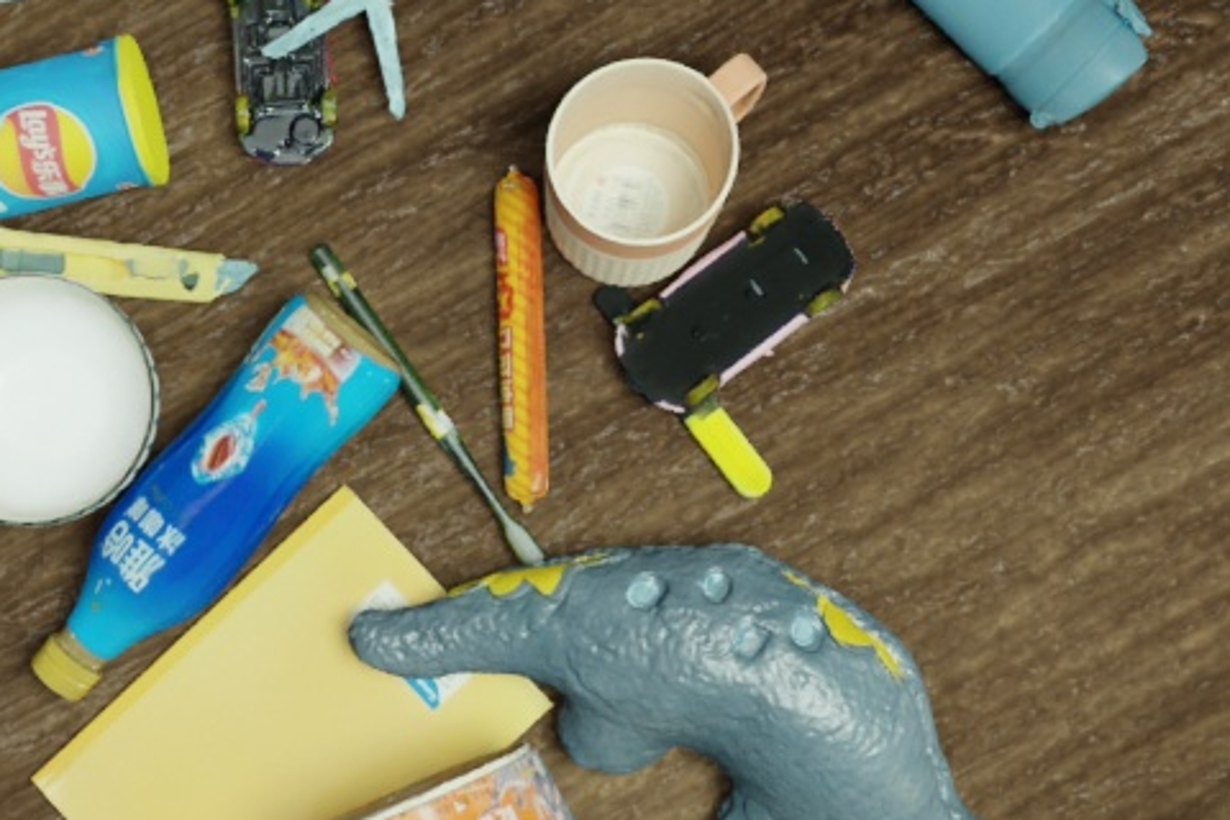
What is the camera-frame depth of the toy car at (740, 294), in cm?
109.5
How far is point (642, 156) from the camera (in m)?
1.024
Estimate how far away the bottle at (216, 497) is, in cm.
108.7
